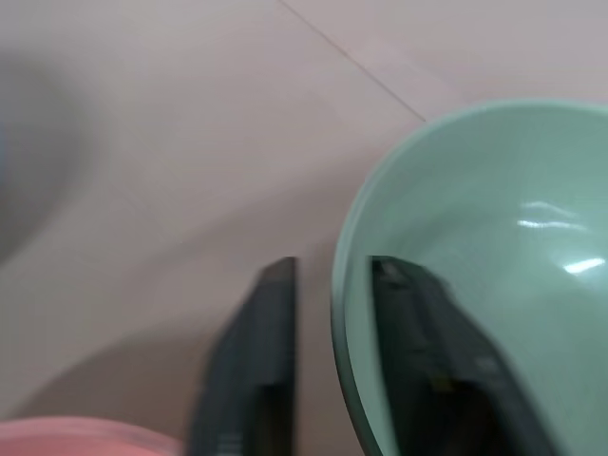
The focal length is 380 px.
Question: What's the depth of the small round mint-green plastic bowl near (x=475, y=275) in this frame?
Answer: about 13.3cm

Question: Give the 3D distance separating point (x=561, y=141) and the small round mint-green plastic bowl near (x=475, y=275).
Answer: about 5.1cm

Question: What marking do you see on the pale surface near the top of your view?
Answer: A thin, dark diagonal line

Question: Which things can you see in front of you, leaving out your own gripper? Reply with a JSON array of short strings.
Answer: ["mint-green bowl", "pink rounded object, partly in view", "pale surface"]

Question: Of point (x=552, y=309) and point (x=357, y=104), which has the smaller depth?
Answer: point (x=552, y=309)

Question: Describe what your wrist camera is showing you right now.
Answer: A shiny mint-green bowl fills the right side of the view, with my dark gripper fingers on either side of its rim. Part of a pink rounded object shows at the bottom left, and everything rests on a pale surface with soft shadows across it.

Question: Of point (x=395, y=78) and point (x=561, y=141), which sits deeper in the scene?
Answer: point (x=395, y=78)

